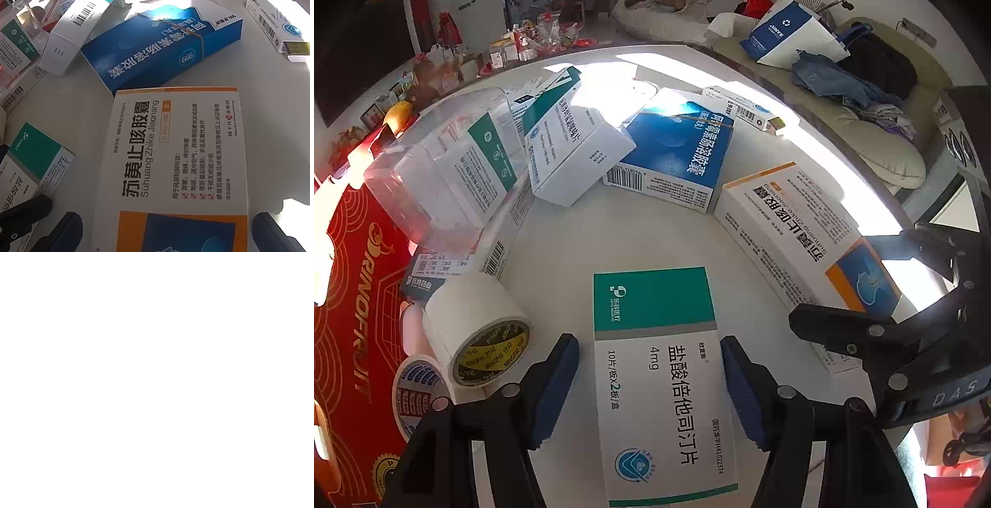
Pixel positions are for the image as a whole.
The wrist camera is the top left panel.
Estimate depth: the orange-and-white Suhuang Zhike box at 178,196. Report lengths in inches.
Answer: 3.7
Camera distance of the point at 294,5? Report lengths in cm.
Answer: 18.8
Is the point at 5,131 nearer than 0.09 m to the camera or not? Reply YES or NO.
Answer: NO.
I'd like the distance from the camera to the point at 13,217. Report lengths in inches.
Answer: 3.7
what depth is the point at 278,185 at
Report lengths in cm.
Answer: 11.3
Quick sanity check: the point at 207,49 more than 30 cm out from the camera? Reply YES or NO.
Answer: NO.
